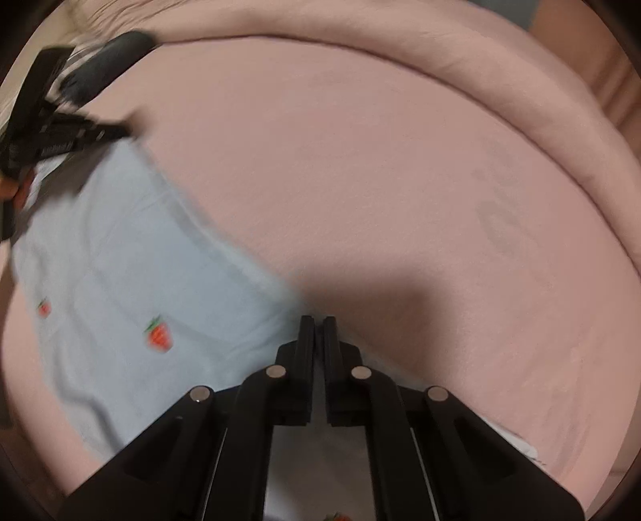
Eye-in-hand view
Distance of the pants located at [121, 289] from the lens? A rough figure will do. Spell it out.

eleven centimetres

What depth would a depth sensor at the camera report for the spot at [416, 78]? A rough figure will do. Spell it out.

twenty centimetres

From the camera's point of view, is the spot at [339, 367] or the spot at [420, 201] farther away?

the spot at [420, 201]

Which one is more distant from the lens: the spot at [233, 83] or the spot at [299, 312]?

the spot at [233, 83]

